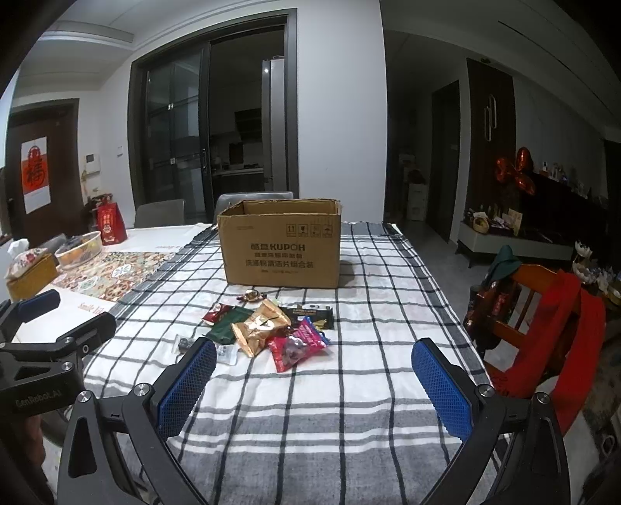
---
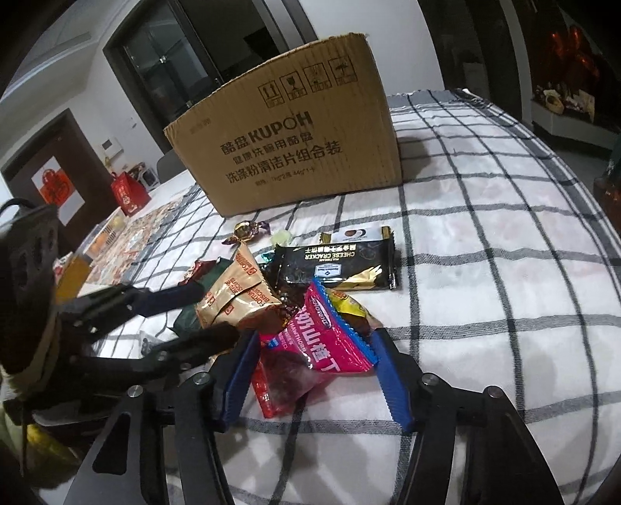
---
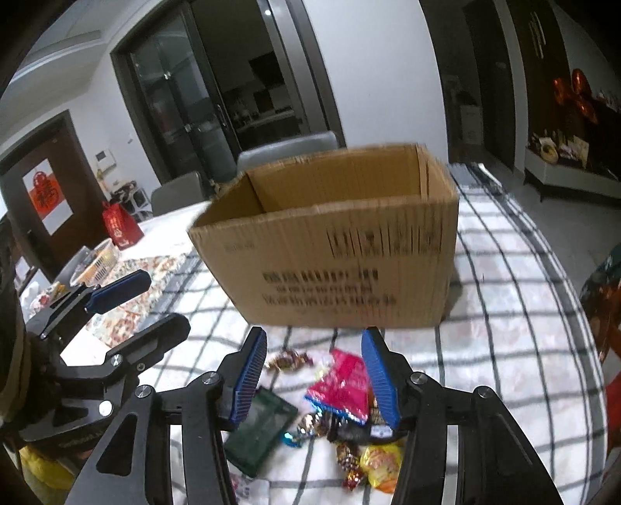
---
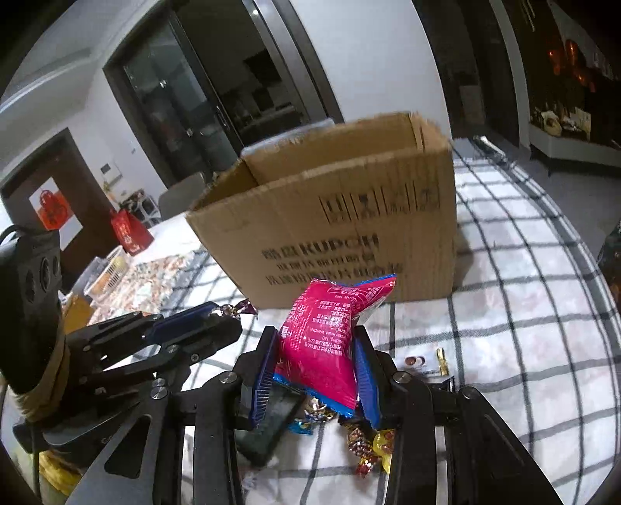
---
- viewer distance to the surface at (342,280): 0.22 m.
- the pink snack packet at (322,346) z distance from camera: 0.10 m.
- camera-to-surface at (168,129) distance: 1.42 m.
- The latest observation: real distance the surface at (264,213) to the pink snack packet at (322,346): 0.12 m.
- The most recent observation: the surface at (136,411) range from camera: 0.05 m.
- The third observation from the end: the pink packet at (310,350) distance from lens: 0.11 m.
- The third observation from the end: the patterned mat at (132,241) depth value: 0.52 m.
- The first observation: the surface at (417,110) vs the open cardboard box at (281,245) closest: The open cardboard box at (281,245).
